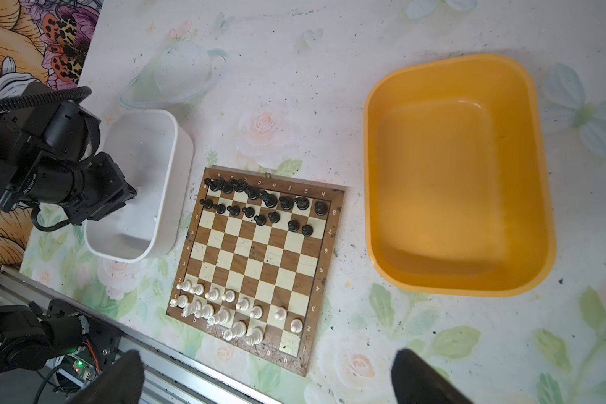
approach-axis distance from the jaw tips to the yellow tray at pixel column 462, row 231 (inches):
8
L/R of the yellow tray at pixel column 462, row 231 w.r.t. gripper:
right
axial distance tip to the board at pixel column 268, row 263 (inches):
10
